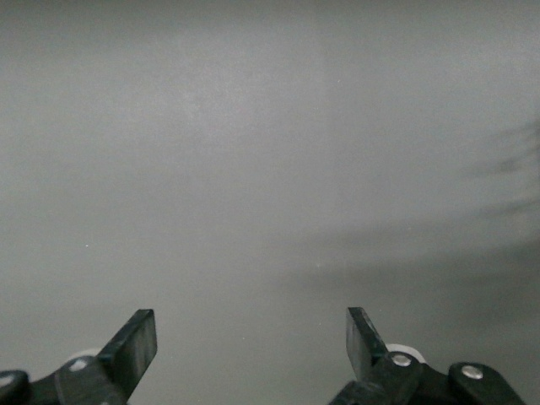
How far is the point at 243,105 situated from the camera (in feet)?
1.67

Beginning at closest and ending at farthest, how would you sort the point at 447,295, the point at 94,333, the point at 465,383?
the point at 465,383 < the point at 447,295 < the point at 94,333

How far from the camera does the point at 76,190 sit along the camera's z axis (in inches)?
21.33

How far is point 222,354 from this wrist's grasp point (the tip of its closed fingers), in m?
0.47

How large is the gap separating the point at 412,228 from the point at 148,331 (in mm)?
475

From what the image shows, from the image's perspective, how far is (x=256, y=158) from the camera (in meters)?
0.52

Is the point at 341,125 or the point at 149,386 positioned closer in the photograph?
the point at 341,125

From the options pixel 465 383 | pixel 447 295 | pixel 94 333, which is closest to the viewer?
pixel 465 383

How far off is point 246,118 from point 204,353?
41.3cm

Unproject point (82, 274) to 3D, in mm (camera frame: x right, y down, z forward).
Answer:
(-332, 119, 565)

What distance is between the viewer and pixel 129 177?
1.753ft

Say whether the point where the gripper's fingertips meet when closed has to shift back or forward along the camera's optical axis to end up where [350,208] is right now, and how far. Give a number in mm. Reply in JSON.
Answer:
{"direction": "forward", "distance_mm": 362}

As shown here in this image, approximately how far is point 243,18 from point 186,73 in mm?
119

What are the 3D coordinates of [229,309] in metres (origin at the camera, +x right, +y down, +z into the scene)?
(-0.074, 0.178, 0.563)

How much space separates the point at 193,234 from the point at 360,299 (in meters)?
0.30

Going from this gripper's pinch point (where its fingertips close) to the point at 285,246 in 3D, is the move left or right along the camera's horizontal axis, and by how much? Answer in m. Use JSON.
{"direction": "right", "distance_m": 0.032}

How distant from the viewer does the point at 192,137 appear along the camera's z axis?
0.52m

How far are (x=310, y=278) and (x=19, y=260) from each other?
1.657ft

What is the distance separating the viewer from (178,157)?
0.53m

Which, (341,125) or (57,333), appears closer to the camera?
(341,125)

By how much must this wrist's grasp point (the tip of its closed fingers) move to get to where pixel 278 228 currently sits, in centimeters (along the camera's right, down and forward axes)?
(2.1, -2.6, 37.2)

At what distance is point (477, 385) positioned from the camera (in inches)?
3.58

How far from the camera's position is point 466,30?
0.48 m

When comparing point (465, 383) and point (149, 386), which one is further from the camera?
point (149, 386)

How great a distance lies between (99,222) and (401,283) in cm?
51.6

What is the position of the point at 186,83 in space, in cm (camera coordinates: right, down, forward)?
(-13.3, -19.2, 50.7)

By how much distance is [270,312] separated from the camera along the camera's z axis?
561mm
